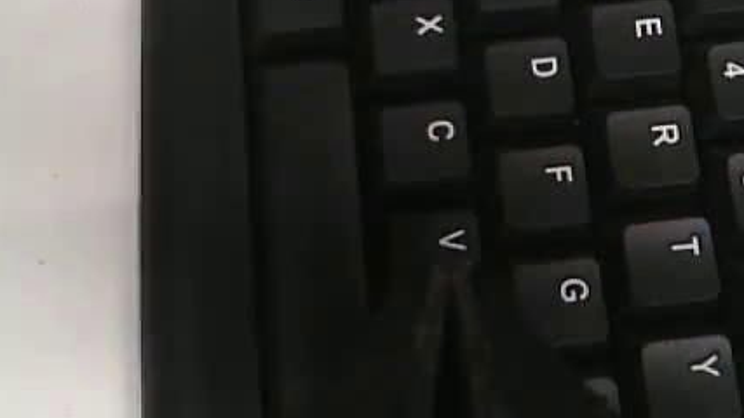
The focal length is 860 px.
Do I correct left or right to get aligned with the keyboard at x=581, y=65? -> right
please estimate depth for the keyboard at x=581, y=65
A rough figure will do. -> approximately 15 cm
